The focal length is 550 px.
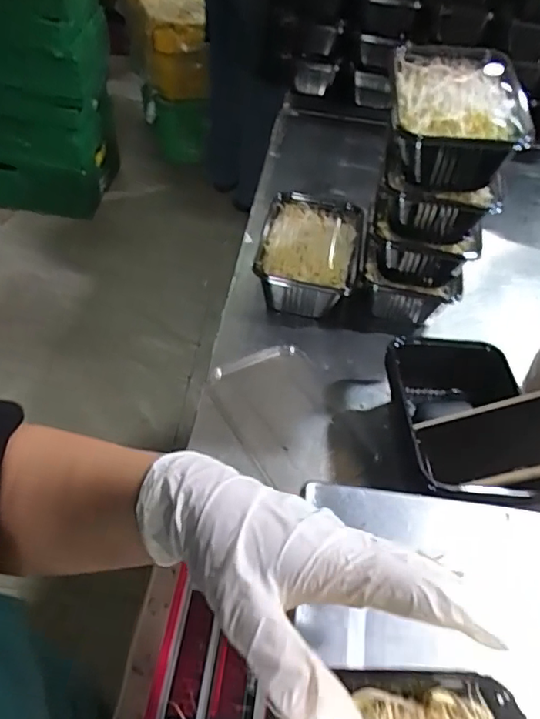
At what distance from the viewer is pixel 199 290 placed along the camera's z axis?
202.6 centimetres

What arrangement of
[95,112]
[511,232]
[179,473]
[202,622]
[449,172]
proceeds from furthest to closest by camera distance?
[95,112] → [511,232] → [449,172] → [202,622] → [179,473]

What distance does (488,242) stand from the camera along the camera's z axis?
32.93 inches

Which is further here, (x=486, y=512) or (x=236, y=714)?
(x=486, y=512)

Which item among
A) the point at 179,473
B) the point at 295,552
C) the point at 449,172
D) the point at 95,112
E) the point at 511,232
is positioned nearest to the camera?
the point at 295,552

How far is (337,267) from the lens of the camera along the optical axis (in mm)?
655

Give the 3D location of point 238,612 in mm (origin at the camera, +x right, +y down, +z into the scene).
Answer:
(-13, 101, 214)

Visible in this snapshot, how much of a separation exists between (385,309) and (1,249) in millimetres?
1801

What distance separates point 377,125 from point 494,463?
75.7 centimetres

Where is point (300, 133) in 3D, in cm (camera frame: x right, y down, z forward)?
(5.9, -44.3, 109.7)

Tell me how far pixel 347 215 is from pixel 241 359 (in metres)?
0.261

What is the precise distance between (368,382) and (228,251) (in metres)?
1.539

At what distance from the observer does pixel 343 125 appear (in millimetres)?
1039

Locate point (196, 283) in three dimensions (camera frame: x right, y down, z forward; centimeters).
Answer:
(-27.3, -27.8, 203.9)

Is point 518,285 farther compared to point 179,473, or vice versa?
point 518,285

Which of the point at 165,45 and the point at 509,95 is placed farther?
the point at 165,45

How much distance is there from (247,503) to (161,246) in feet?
6.534

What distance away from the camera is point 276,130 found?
3.375 feet

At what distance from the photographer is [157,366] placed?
172.6cm

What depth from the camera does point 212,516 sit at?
0.785ft

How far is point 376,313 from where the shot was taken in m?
0.682

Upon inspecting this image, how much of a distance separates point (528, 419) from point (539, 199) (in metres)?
0.549

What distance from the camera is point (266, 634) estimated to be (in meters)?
0.206
